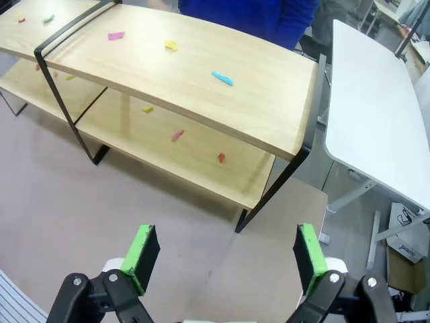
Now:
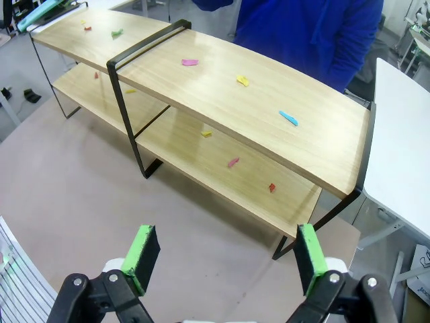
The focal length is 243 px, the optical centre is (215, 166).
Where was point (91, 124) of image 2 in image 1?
[38, 118]
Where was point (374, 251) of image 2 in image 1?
[348, 212]
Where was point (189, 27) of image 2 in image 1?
[120, 2]
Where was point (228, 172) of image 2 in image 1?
[173, 147]
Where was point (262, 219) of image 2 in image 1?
[213, 192]
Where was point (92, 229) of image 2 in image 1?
[50, 226]
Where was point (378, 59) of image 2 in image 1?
[335, 20]
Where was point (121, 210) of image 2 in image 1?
[76, 201]
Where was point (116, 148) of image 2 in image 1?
[65, 138]
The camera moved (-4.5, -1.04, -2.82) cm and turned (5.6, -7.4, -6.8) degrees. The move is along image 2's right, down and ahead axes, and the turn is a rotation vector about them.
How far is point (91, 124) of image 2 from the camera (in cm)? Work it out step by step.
Same point in image 1: (38, 118)
Lens distortion: too large to triangulate
Depth by eye ≈ 73.9 cm
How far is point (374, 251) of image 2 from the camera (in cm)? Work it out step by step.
Same point in image 1: (348, 212)
Lens distortion: too large to triangulate
Depth by eye ≈ 143.4 cm
